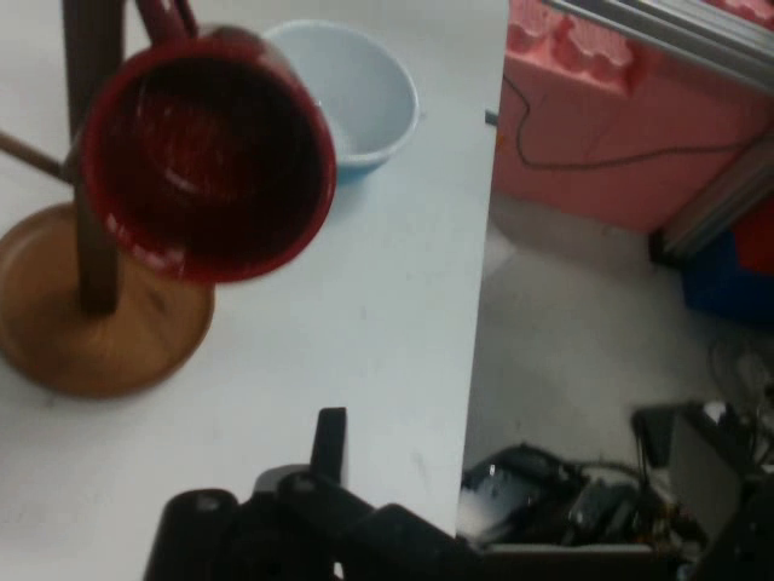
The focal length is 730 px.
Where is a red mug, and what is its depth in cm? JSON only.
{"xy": [208, 160], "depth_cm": 37.9}
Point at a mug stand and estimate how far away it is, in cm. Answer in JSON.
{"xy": [94, 327], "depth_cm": 49.2}
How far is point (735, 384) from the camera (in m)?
1.427
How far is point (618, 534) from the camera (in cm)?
79.2
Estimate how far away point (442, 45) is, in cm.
76.1
